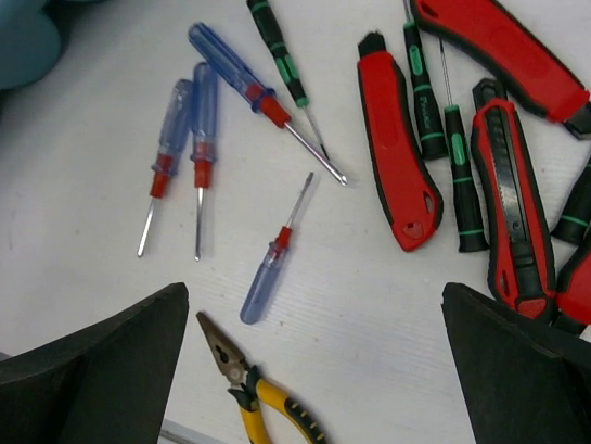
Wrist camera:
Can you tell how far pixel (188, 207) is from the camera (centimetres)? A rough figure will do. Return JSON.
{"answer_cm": 37}

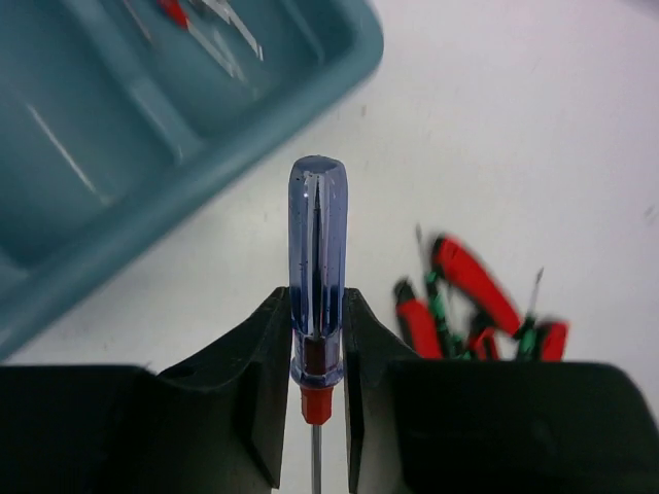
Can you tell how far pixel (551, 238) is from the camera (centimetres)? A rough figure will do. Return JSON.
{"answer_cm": 44}

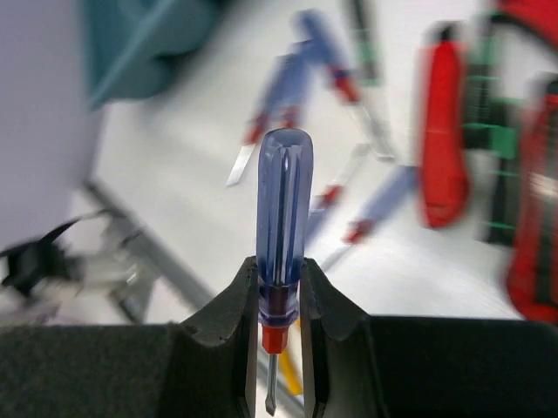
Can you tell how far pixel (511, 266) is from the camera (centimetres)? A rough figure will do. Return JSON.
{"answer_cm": 22}

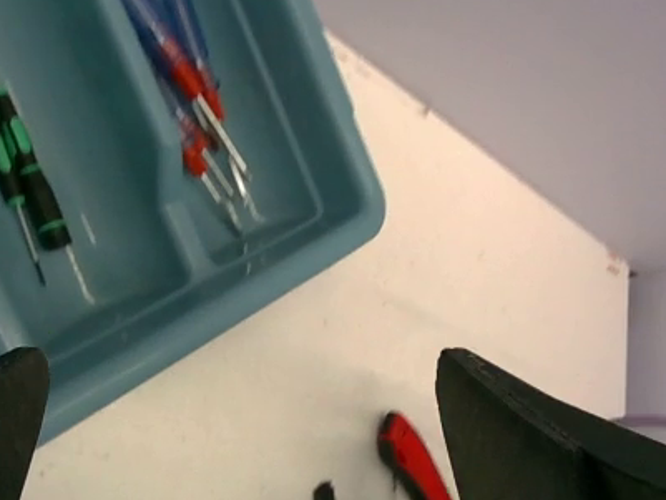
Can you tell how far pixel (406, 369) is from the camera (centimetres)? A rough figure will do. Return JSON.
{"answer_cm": 58}

